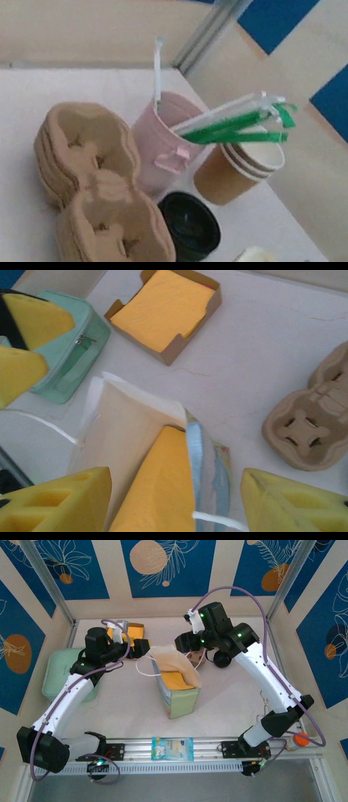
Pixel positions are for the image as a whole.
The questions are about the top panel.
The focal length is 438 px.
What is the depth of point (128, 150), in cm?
49.6
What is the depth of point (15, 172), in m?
0.51
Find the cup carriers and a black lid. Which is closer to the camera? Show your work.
Cup carriers: at (106, 234), depth ≈ 46.2 cm
Black lid: at (190, 226), depth ≈ 56.2 cm
Depths: 46.2 < 56.2
Closer: cup carriers
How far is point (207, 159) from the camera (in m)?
0.62
